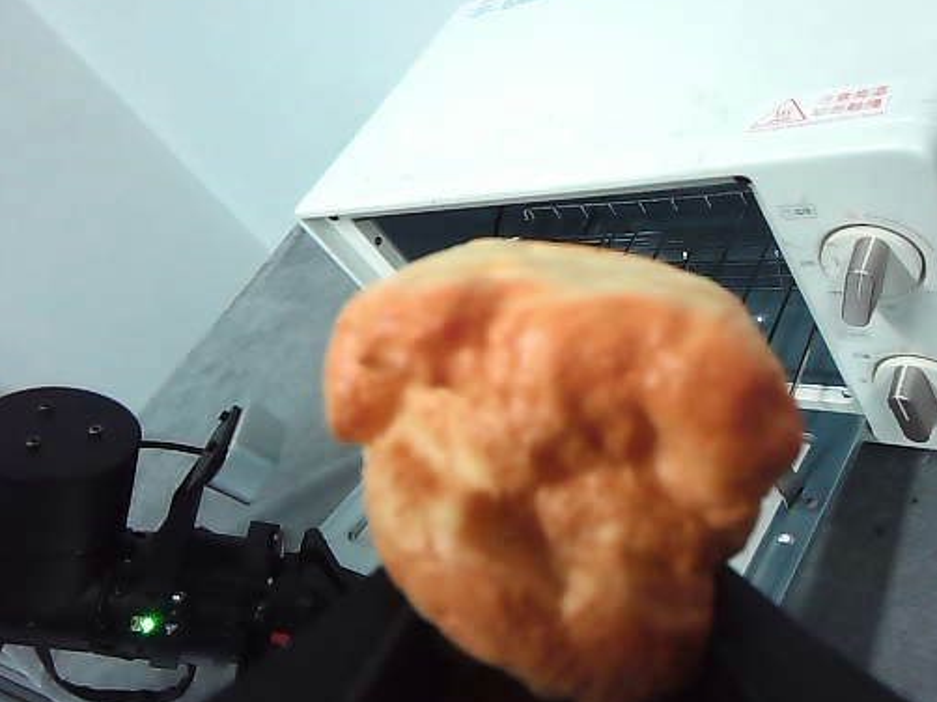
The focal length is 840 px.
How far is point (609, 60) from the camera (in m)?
0.41
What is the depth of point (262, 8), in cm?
98.7
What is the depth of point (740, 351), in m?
0.08
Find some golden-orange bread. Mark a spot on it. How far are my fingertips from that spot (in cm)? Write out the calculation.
Where the fingertips would meet: pixel (555, 537), depth ~ 12.3 cm
Golden-orange bread: pixel (573, 413), depth ~ 7.7 cm
Ahead = object depth - fingertip depth = 7.7 - 12.3 = -4.6 cm
Right of the fingertips ~ 0.1 cm
Down from the fingertips ~ -2.2 cm
Total distance = sqrt(ahead**2 + right**2 + down**2) = sqrt((-4.6)**2 + 0.1**2 + (-2.2)**2) = 5.1 cm
